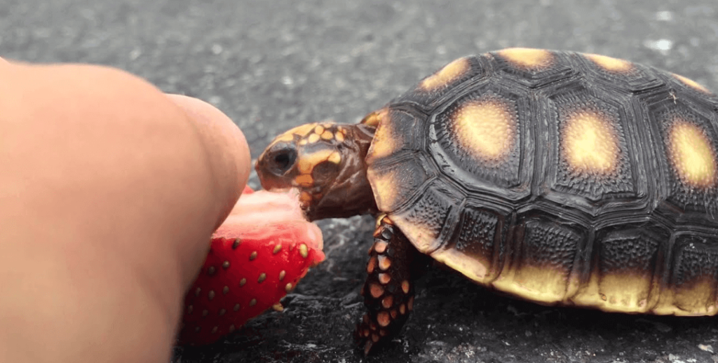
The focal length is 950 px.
- From the camera, how far is the red strawberry near (249, 265)? Tell me briefly.
- The depth of the red strawberry near (249, 265) is 13.2 cm.
